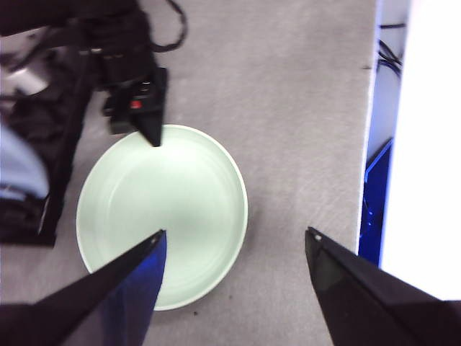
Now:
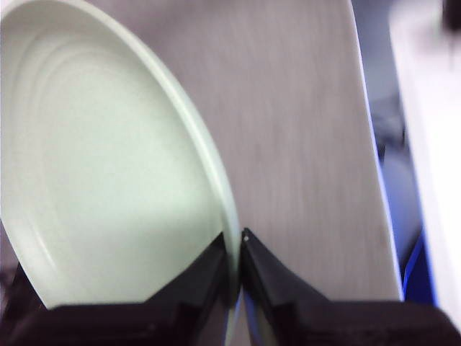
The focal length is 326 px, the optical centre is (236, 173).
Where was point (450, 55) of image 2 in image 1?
out of view
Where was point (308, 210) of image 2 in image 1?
[304, 56]
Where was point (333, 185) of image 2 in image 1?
[331, 37]
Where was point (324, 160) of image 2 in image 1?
[329, 14]
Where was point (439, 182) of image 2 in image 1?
[422, 44]
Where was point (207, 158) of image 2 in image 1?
moved
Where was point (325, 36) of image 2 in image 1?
out of view
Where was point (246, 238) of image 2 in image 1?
on the gripper
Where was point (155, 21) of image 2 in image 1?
out of view
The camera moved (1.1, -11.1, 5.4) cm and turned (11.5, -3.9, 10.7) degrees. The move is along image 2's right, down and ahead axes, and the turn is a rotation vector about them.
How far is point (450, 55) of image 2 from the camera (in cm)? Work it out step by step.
In image 1: out of view, so can't triangulate
Depth ≈ 33.5 cm
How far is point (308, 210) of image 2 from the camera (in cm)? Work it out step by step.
In image 1: (304, 56)
Lens distortion: small
With the camera's turn undone = (304, 56) rotated by (-11.5, 3.9, -10.7) degrees = (307, 112)
Disparity in y = 112 − 210 = -98 px
Pixels from centre = 112 − 173 = -61 px
Depth = (focal length × move down − pixels from centre × move ahead) / disparity = (326 × (-11.1) − (-61) × 5.4) / (-98) = (-3618.6 − (-329.4)) / (-98) = -3289.2 / (-98) = 33.6 cm
